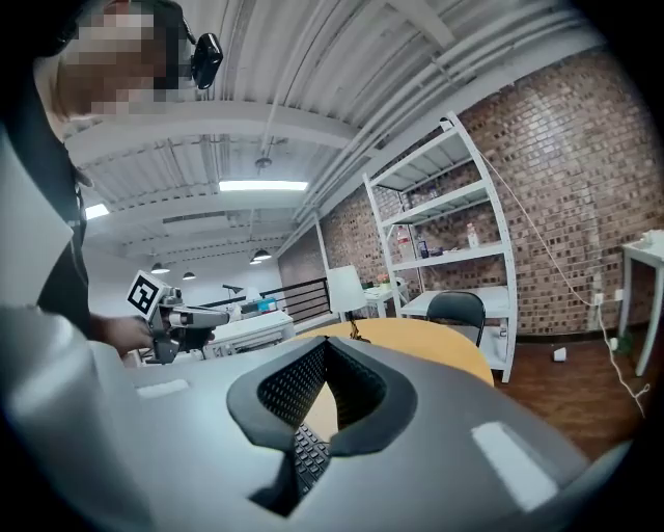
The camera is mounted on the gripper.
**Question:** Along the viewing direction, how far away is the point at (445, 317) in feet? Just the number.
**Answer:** 3.0

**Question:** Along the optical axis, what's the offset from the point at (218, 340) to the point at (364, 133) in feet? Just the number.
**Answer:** 1.5

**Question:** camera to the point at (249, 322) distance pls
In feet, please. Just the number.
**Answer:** 4.8

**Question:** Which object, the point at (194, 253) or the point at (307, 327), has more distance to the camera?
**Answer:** point at (194, 253)

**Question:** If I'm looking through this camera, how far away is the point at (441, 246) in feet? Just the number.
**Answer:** 5.0

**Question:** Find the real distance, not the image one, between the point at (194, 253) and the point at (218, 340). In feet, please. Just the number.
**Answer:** 15.6

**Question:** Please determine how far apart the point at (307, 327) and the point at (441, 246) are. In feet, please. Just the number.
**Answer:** 8.9

